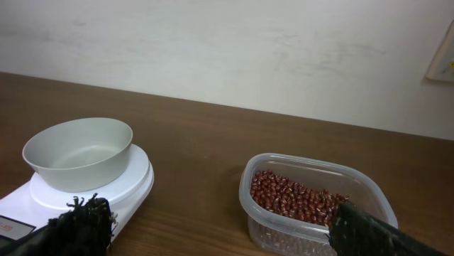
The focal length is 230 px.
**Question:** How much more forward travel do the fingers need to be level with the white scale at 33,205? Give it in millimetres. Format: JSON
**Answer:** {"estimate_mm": 135}

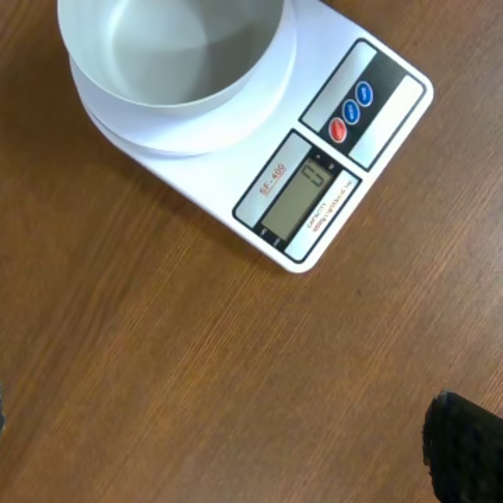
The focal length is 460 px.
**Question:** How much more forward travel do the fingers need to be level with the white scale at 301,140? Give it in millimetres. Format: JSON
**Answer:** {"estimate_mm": 218}

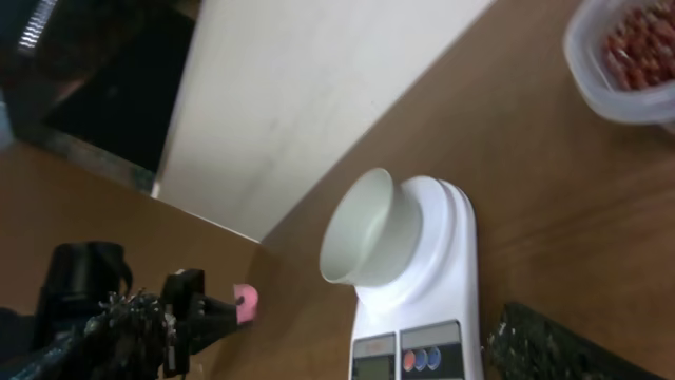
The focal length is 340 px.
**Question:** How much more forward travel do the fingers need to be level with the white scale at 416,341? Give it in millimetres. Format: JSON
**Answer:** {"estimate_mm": 131}

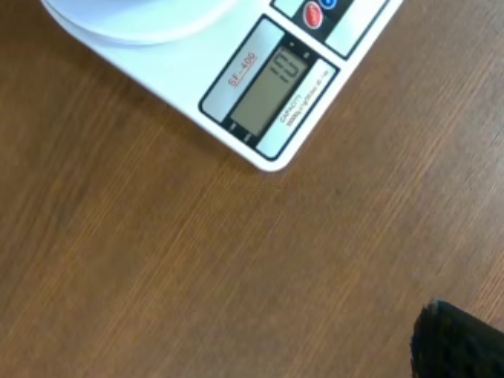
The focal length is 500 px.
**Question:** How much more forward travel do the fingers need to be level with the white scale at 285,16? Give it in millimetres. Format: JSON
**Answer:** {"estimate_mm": 223}

